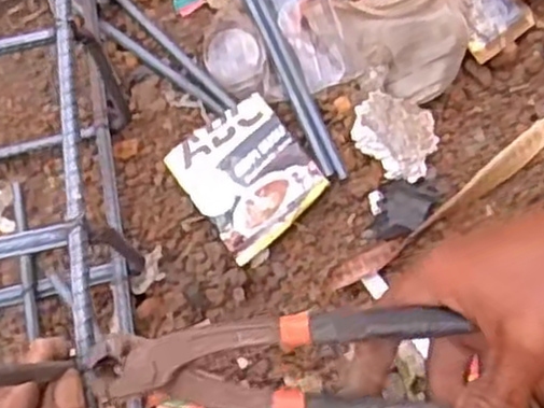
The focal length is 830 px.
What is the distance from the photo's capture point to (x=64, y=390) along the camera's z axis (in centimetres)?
37.4

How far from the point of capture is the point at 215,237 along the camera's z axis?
0.570m

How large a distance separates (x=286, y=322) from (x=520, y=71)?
335mm

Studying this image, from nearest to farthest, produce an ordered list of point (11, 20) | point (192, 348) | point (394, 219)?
point (192, 348) → point (394, 219) → point (11, 20)

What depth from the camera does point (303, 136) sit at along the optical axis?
1.936ft

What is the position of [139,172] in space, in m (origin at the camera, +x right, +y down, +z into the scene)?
(-0.095, -0.023, 0.588)

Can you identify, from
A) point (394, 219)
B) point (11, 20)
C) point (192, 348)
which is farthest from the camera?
point (11, 20)

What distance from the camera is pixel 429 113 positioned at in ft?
1.910

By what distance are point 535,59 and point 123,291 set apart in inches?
13.49

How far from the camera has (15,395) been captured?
0.351 m

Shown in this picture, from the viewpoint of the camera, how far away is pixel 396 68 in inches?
23.27

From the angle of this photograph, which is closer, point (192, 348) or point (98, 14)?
point (192, 348)

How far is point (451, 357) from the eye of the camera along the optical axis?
379 mm

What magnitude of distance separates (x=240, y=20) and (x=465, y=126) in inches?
7.16

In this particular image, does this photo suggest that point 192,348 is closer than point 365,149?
Yes

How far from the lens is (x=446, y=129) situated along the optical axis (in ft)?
1.978

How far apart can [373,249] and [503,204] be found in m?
0.099

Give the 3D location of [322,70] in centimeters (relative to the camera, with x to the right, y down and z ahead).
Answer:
(3.7, -9.9, 60.5)

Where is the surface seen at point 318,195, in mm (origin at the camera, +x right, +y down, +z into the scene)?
(32, -6, 570)

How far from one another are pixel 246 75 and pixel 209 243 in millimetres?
126

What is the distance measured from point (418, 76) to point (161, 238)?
0.709 ft

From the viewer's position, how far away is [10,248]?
16.44 inches
